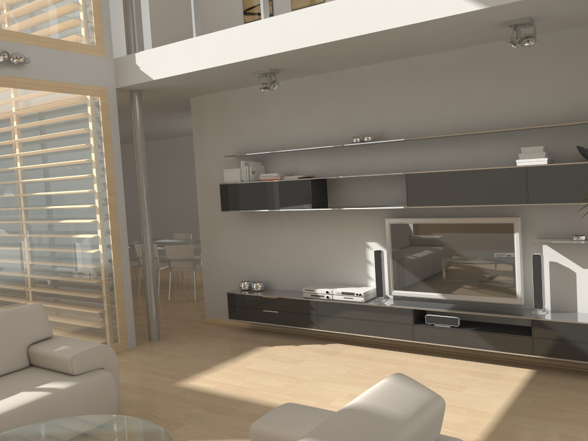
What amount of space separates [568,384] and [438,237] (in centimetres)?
155

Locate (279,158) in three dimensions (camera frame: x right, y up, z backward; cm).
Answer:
(-15, 67, -614)

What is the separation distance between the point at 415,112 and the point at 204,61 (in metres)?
1.96

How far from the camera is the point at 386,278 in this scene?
5.53m

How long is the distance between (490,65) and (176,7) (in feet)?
12.7

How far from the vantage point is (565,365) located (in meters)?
4.65

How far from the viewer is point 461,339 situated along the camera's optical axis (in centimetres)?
484

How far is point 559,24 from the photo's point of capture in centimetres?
425

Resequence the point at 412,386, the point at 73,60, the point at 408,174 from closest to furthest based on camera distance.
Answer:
the point at 412,386
the point at 408,174
the point at 73,60

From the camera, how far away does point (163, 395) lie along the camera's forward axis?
15.2 feet

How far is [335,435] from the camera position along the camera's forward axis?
73.0 inches

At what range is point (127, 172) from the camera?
44.1 ft

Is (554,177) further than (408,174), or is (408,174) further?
(408,174)

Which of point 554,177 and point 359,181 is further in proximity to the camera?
point 359,181

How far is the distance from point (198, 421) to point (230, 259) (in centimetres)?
280

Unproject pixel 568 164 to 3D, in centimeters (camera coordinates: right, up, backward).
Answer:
(205, 42, -423)

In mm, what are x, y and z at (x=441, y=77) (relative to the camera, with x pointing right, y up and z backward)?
(1302, 1268, -5025)

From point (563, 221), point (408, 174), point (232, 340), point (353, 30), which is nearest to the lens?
point (353, 30)

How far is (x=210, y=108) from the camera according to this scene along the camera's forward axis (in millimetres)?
6647

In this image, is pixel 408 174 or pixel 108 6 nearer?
pixel 408 174

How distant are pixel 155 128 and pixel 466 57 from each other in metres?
6.66

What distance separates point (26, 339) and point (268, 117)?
325 cm

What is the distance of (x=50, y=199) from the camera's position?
5304mm
